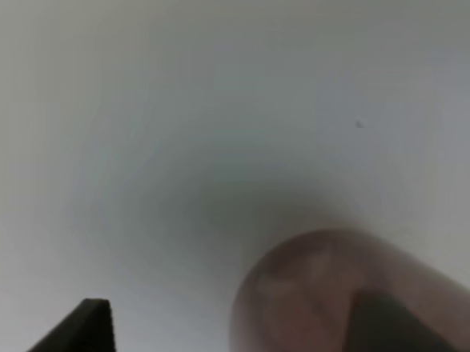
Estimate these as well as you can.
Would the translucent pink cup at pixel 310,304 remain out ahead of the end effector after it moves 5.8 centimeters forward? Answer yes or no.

no

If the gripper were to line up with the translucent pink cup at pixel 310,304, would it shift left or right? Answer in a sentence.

Relative to the end effector, the translucent pink cup at pixel 310,304 falls on the right.

